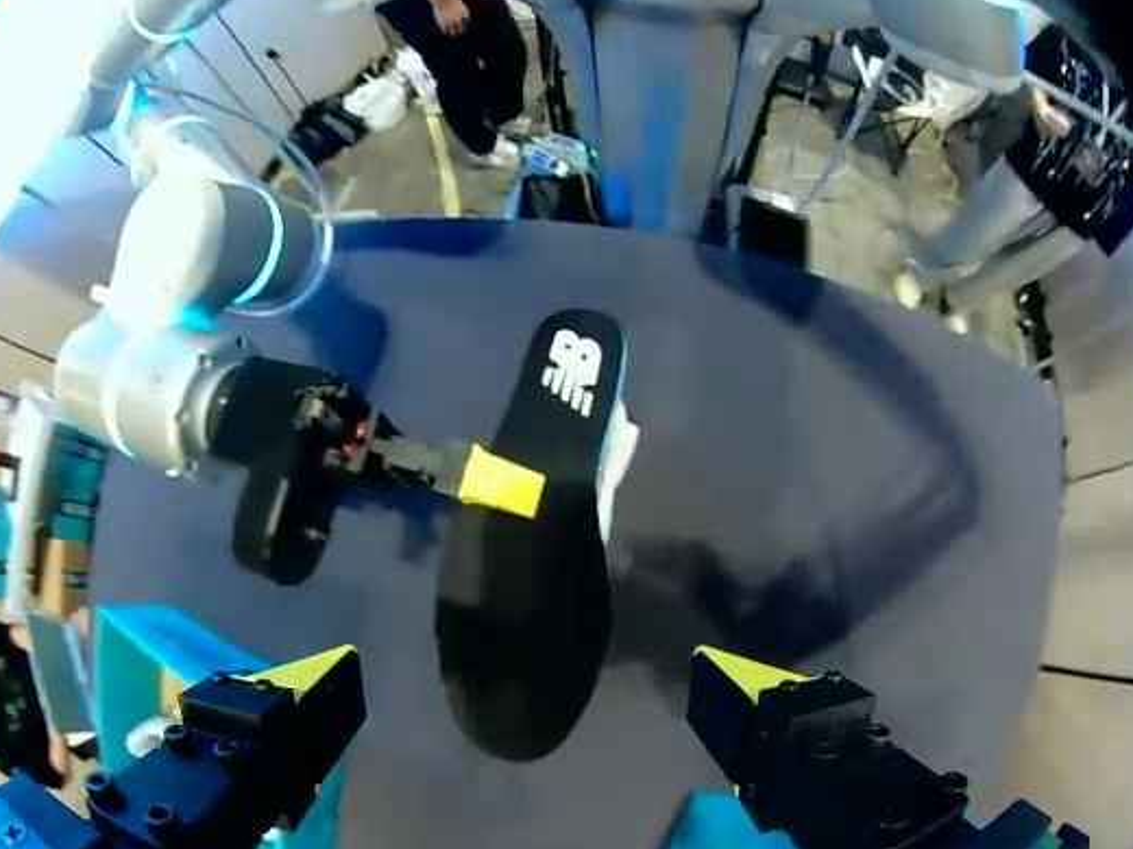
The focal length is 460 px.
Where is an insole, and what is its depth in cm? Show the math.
Location: (524, 621)
Edge pixels: (449, 531), (599, 538)
Apparent size = sqrt((599 - 449)^2 + (538 - 531)^2) = 150 px
True size ≈ 7.4 cm
Distance from the camera = focal length * true size / apparent size = 460 * 7.4 / 150 = 22.7 cm
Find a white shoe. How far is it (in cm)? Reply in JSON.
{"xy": [504, 155], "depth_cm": 144.9}
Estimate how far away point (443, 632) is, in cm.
21.6
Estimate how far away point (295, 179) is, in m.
1.69
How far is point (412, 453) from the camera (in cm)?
21.5
